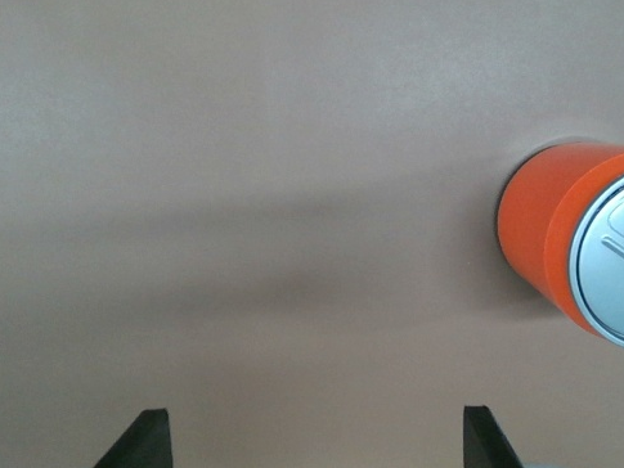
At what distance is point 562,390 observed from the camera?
0.620 meters

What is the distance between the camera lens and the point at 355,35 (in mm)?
565

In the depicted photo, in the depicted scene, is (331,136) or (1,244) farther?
(1,244)

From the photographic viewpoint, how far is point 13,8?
1.981 ft

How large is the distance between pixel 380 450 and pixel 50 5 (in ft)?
2.259

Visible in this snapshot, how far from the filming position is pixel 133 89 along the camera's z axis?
0.607 metres

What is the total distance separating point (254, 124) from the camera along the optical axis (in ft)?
1.964

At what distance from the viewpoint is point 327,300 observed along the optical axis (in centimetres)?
63.2

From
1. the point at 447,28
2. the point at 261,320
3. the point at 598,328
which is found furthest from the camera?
the point at 261,320

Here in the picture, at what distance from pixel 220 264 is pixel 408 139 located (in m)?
0.279

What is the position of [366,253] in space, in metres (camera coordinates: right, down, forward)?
(0.068, 0.025, 0.614)

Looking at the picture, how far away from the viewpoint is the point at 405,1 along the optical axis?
0.551 m

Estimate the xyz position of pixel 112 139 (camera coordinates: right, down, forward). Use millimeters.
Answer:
(-241, -115, 623)

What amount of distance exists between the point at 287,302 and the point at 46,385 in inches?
14.03

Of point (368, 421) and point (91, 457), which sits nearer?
point (368, 421)

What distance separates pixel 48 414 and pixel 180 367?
0.680ft

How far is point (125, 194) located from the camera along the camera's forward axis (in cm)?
63.5

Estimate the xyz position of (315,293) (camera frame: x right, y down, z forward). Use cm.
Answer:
(0.6, 7.6, 63.3)

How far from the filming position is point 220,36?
582 mm

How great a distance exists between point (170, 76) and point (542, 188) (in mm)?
435

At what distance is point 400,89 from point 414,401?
0.398 m

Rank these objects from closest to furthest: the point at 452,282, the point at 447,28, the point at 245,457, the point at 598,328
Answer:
the point at 598,328, the point at 447,28, the point at 452,282, the point at 245,457

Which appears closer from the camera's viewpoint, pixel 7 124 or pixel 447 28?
pixel 447 28
